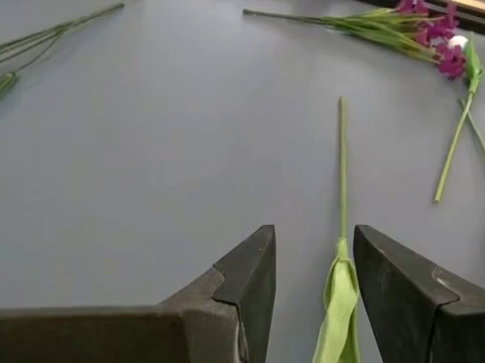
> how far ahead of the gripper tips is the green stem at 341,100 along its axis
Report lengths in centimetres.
The green stem at 341,100: 27.1 centimetres.
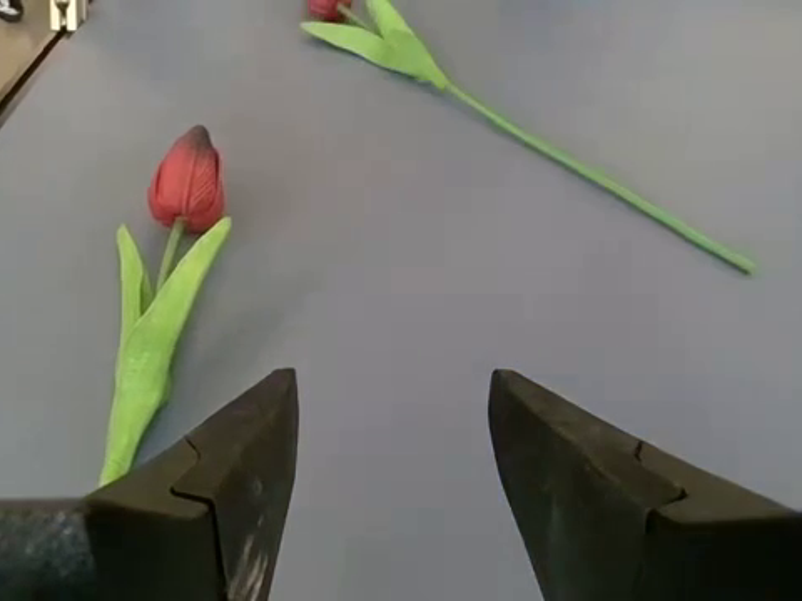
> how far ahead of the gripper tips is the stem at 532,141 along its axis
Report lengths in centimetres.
The stem at 532,141: 21.3 centimetres.
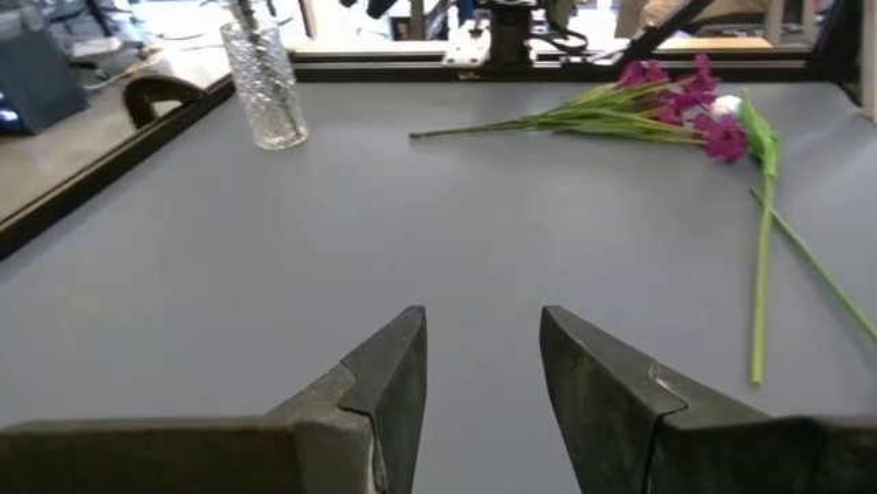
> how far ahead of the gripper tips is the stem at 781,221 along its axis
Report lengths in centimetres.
The stem at 781,221: 20.8 centimetres.
